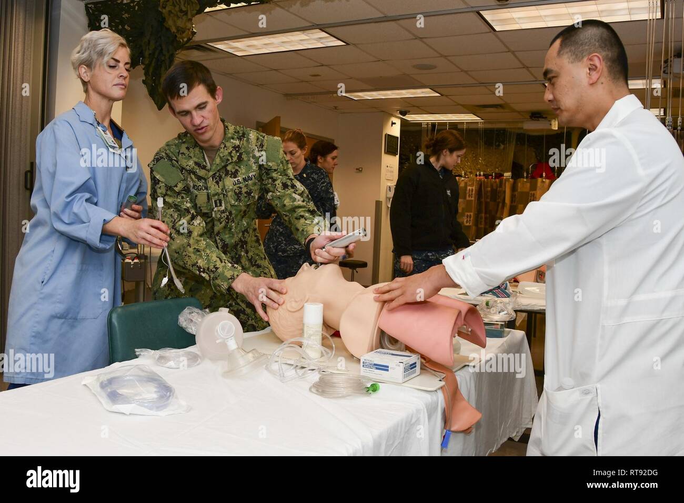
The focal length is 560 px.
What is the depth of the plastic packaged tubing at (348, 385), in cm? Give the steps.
Endpoints: (310, 385), (379, 385)
Real size ≈ 17.9 cm
Size in pixels = 379 − 310 = 69 px
Depth = focal length × real size ÷ size in pixels = 560 × 17.9 ÷ 69 = 145.3 cm
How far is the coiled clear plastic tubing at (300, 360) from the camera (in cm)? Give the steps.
Endpoints: (266, 368), (334, 344)
Real size ≈ 21.5 cm
Size in pixels = √((334 − 266)² + (368 − 344)²) = 72 px
Depth = focal length × real size ÷ size in pixels = 560 × 21.5 ÷ 72 = 167.2 cm
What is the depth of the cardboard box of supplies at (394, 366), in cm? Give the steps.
Endpoints: (360, 363), (420, 369)
Real size ≈ 16.9 cm
Size in pixels = √((420 − 360)² + (369 − 363)²) = 60 px
Depth = focal length × real size ÷ size in pixels = 560 × 16.9 ÷ 60 = 157.7 cm
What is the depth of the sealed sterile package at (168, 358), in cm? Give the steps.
Endpoints: (137, 357), (201, 360)
Real size ≈ 19.2 cm
Size in pixels = √((201 − 137)² + (360 − 357)²) = 64 px
Depth = focal length × real size ÷ size in pixels = 560 × 19.2 ÷ 64 = 168.0 cm
